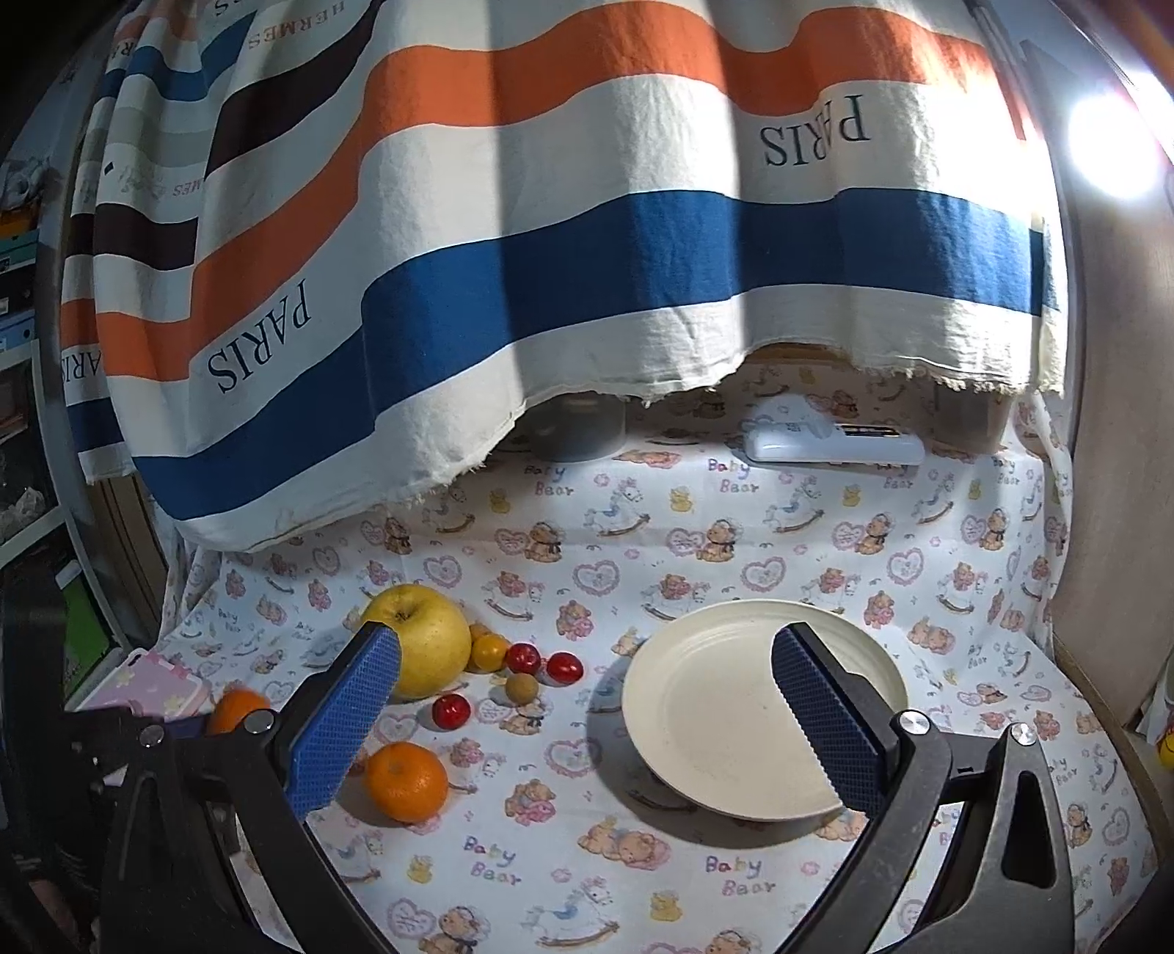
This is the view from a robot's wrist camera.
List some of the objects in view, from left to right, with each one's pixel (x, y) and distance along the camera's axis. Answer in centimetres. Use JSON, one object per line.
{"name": "orange fruit", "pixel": [407, 781], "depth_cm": 19.6}
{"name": "yellow apple", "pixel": [432, 631], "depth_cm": 28.4}
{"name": "red cherry tomato", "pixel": [450, 711], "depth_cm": 27.1}
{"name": "orange fruit", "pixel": [489, 650], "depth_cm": 32.4}
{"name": "red cherry tomato", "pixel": [520, 657], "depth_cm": 31.8}
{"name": "red cherry tomato", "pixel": [563, 668], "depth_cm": 31.0}
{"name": "beige round plate", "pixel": [704, 707], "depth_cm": 27.2}
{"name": "white plastic device", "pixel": [821, 439], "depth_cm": 28.2}

